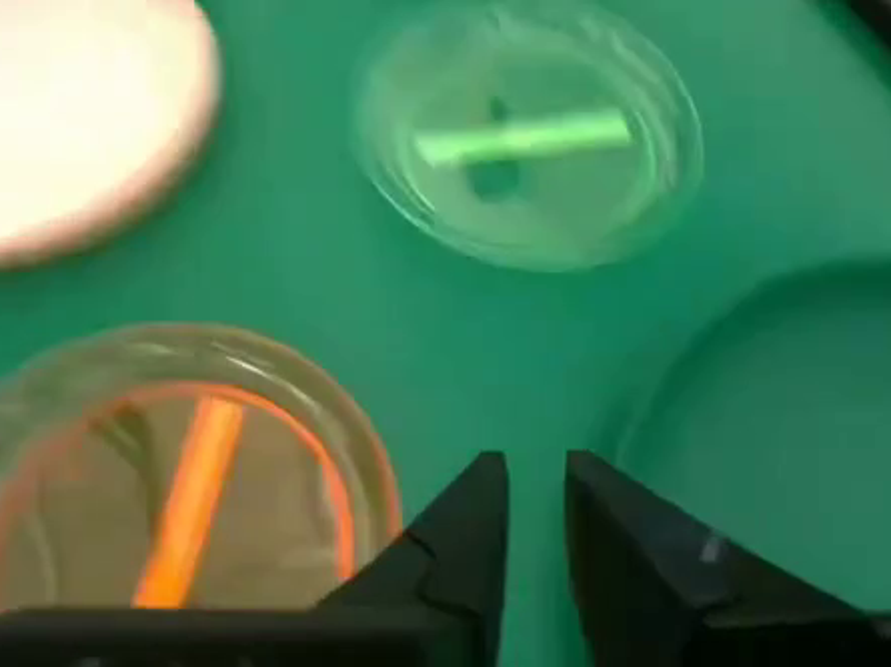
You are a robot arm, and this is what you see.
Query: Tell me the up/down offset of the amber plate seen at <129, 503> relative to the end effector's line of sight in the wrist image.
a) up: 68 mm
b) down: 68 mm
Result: b) down: 68 mm
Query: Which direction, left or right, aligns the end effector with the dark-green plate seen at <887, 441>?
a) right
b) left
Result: a) right
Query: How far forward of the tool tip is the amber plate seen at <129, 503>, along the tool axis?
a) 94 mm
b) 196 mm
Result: a) 94 mm
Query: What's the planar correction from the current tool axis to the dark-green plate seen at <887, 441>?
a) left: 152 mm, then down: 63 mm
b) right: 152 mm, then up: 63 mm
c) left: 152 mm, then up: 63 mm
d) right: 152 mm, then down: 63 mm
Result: d) right: 152 mm, then down: 63 mm
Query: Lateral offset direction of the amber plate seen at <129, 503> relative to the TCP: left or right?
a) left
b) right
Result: a) left
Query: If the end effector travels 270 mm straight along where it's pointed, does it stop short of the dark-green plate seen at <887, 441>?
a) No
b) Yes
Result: a) No
